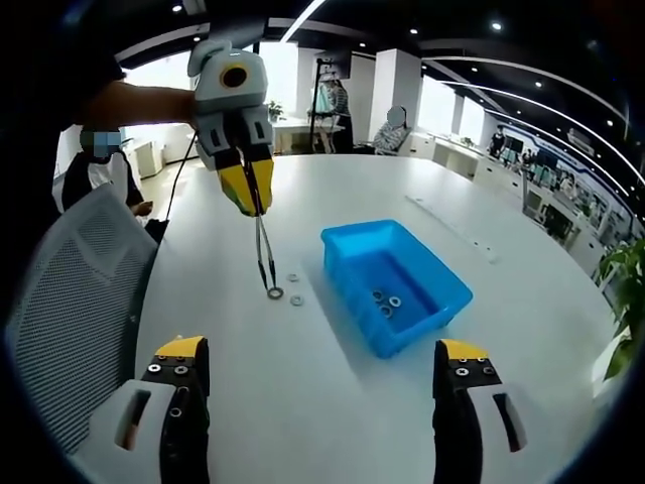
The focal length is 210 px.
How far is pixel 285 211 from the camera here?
41.5cm

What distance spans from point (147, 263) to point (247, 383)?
0.882 ft

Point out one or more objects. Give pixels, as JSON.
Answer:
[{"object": "tweezers", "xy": [262, 254]}]

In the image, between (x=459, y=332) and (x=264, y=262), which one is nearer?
(x=459, y=332)

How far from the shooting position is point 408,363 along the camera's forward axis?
0.181 meters

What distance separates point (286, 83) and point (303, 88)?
351mm

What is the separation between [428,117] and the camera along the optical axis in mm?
4007

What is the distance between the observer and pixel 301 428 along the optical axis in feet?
0.416

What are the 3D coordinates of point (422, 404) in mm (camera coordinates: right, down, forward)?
(92, 148, 142)

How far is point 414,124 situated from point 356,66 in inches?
70.50

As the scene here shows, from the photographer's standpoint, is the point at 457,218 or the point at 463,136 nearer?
the point at 457,218

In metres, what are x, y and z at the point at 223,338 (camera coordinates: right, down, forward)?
(-0.105, 0.096, 0.189)

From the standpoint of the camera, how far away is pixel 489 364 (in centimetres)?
6.5

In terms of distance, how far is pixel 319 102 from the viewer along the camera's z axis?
5.469ft

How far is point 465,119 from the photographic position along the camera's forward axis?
409.1 centimetres

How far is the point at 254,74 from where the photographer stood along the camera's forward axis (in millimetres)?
151

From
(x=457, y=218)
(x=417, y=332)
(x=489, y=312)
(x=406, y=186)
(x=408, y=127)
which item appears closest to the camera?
(x=417, y=332)

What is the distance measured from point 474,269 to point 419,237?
0.122 m
